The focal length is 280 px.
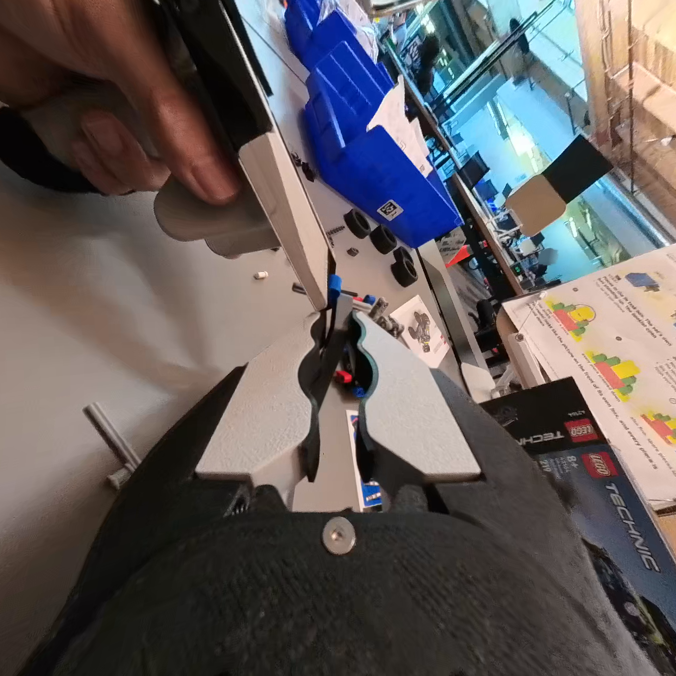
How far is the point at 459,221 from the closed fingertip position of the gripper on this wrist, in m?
0.490

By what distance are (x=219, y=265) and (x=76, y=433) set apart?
0.131 m

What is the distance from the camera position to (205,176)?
0.100 m

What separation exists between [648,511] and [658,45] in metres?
7.034

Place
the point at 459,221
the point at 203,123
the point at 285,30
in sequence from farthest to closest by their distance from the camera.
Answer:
1. the point at 285,30
2. the point at 459,221
3. the point at 203,123

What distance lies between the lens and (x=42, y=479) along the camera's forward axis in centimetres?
10.5

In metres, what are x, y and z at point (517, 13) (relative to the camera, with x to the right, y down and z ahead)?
(2.788, -5.043, 4.409)

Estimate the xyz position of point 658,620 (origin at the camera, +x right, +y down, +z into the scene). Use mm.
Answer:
(231, 203, 204)

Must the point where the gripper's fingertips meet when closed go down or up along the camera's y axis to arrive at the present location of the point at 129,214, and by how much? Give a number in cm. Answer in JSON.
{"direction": "up", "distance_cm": 6.2}

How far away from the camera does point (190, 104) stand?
0.095m

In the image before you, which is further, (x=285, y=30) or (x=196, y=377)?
(x=285, y=30)

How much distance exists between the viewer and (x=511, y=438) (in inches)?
2.80

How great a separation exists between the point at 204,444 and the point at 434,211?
1.742 feet

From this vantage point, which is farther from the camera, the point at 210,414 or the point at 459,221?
the point at 459,221

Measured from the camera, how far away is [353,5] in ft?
2.017

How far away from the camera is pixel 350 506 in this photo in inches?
7.89

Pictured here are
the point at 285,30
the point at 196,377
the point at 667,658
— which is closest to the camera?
the point at 196,377

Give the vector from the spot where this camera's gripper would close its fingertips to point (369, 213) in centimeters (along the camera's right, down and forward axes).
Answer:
(5.4, -19.8, 33.0)

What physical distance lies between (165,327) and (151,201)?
0.308 ft

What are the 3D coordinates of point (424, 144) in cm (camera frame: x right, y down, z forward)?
(17.5, -39.4, 57.6)

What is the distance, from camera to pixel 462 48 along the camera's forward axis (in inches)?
173.41

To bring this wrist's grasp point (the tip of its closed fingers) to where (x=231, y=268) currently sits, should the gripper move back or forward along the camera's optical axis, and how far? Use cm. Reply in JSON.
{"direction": "forward", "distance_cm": 6.2}

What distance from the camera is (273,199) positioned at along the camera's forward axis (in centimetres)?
10.2

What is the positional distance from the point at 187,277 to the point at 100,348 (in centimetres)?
6.8

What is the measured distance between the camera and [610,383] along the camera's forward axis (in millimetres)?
356

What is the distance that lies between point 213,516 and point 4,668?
102 mm

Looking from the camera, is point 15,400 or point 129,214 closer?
point 15,400
